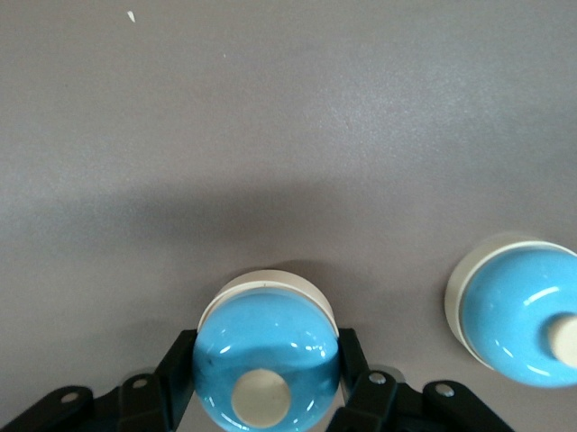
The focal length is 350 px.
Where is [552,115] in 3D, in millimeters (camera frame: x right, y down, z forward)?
(116, -45, 154)

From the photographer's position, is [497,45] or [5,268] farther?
[5,268]

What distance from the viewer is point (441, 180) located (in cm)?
16.0

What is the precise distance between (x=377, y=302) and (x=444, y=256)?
0.039m

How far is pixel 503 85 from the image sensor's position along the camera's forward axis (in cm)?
15.3

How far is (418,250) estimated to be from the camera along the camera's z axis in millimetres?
165

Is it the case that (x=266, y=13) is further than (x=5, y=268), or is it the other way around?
(x=5, y=268)

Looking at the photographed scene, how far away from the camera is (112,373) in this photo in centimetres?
18.1

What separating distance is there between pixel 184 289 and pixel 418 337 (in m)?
0.118

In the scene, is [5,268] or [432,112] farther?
[5,268]

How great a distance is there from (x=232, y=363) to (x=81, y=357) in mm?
112

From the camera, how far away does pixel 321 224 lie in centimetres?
16.6

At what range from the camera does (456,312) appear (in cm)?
15.6

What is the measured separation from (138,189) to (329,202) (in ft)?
0.302

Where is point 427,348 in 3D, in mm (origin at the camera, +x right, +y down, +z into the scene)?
(68, 65, 171)

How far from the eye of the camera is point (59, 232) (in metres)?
0.173

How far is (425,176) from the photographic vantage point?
0.160 m

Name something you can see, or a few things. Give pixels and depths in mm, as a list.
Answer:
- bell (266, 347): 119 mm
